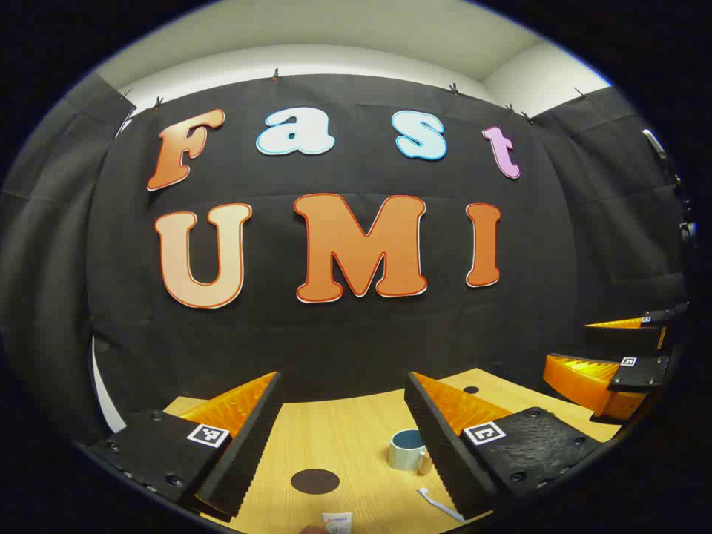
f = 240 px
Which is the closer of the two, pixel (291, 411) or the wooden desktop at (343, 444)?
The wooden desktop at (343, 444).
Which is the closer of the two, pixel (340, 318) or pixel (523, 233)?
Pixel (340, 318).
Which is the closer of the two, pixel (217, 302) or pixel (468, 265)?
Pixel (217, 302).
What depth does the camera see pixel (434, 156) at?
71.3cm.
Does pixel (294, 186) fall at a range of less than 80cm from the camera?
Yes.
So how far is the wooden desktop at (343, 444) from pixel (523, 233)?
99.7cm.
Judging from the image, how far is pixel (294, 186) from pixel (434, 156)?
49.0cm.
